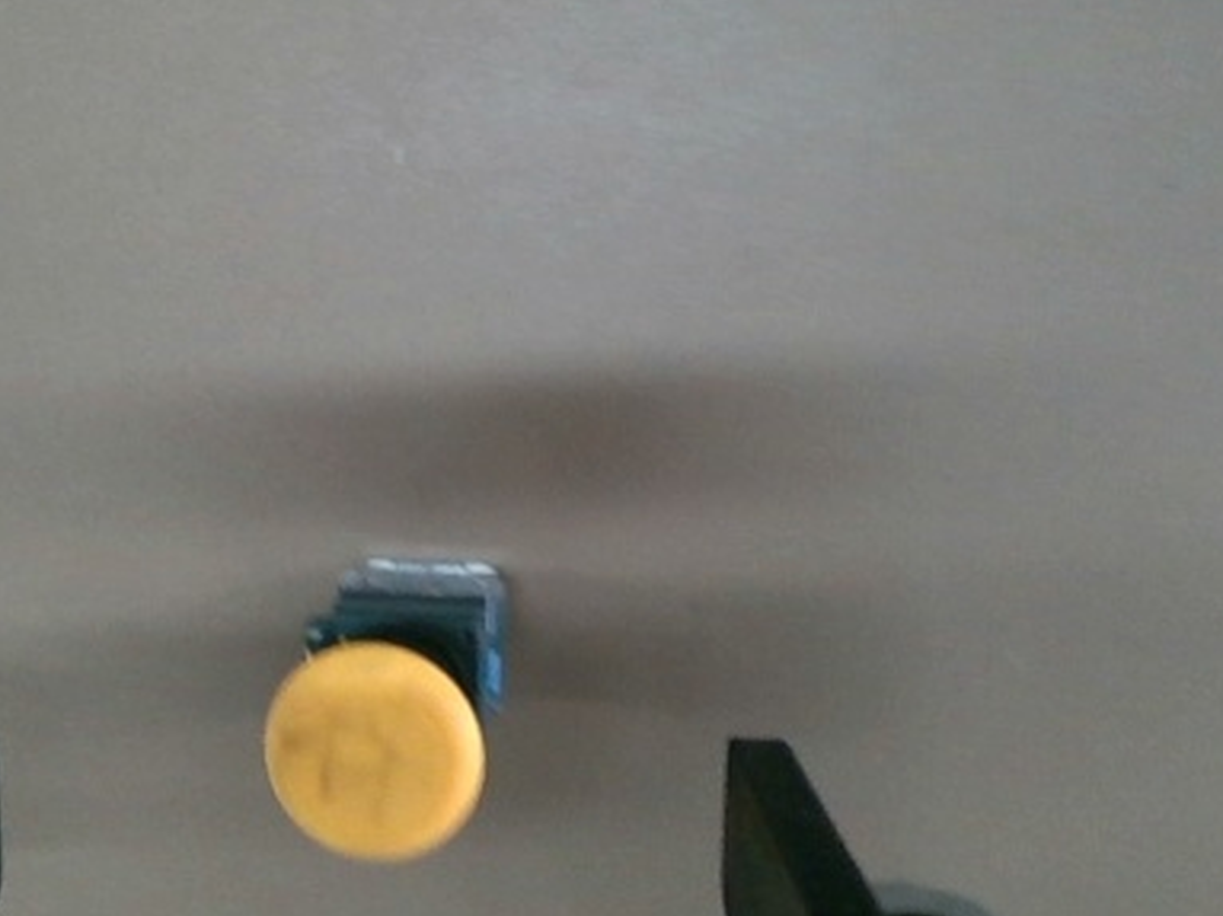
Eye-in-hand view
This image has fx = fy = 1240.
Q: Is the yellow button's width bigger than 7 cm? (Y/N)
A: N.
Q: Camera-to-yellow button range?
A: Roughly 22 cm.
